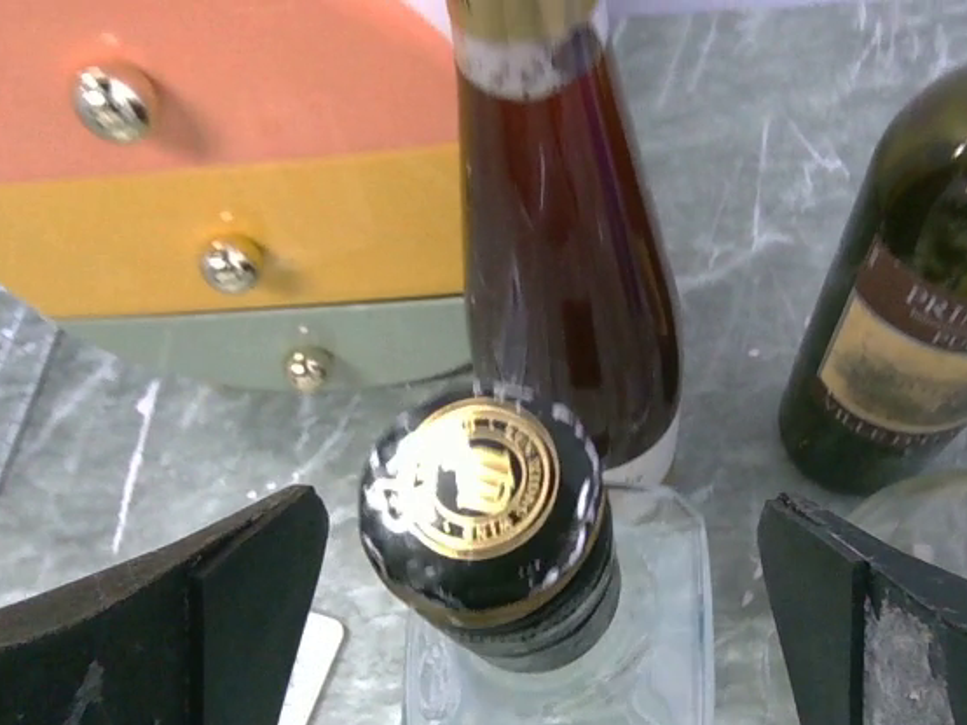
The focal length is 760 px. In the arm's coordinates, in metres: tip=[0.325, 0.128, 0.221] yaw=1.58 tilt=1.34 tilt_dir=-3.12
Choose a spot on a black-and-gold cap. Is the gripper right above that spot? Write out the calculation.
Black-and-gold cap: pixel (486, 498)
Going straight down, the gripper lands at: (541, 510)
Error right in the picture ≈ -0.002 m
Error up in the picture ≈ -0.015 m
Picture right, in the arm's axes = (cos(yaw), sin(yaw)) = (cos(1.58), sin(1.58)) = (-0.009, 1.000)
Picture up, in the arm's axes = (-sin(yaw), cos(yaw)) = (-1.000, -0.009)
Move = error right × picture right + error up × picture up = -0.002 × (-0.009, 1.000) + (-0.015) × (-1.000, -0.009) = (0.015, -0.002) m
Target = tip + move = (0.325, 0.128) + (0.015, -0.002) = (0.340, 0.126) m
Length of the move = √(0.015² + (-0.002)²) = 0.015 m
Lined up (within 0.02 m)? 0.015 < 0.02, so yes
